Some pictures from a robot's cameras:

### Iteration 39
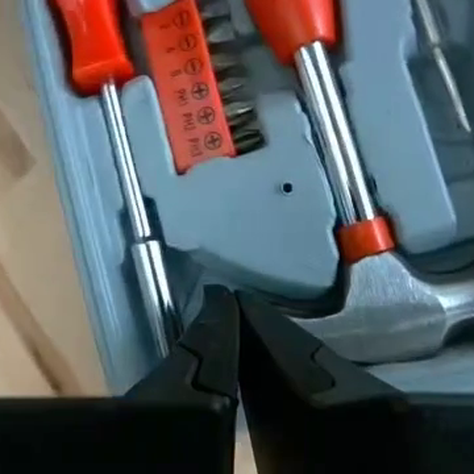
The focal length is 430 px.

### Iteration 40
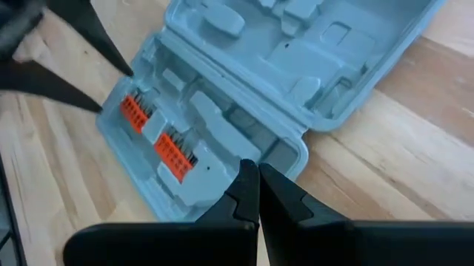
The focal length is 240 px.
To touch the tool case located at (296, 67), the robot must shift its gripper 34 mm right, 39 mm up and 93 mm forward.
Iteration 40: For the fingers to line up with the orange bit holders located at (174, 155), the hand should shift 66 mm left.
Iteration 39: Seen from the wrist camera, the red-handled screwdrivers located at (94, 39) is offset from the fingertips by 41 mm left.
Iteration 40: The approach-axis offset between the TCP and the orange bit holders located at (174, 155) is 93 mm.
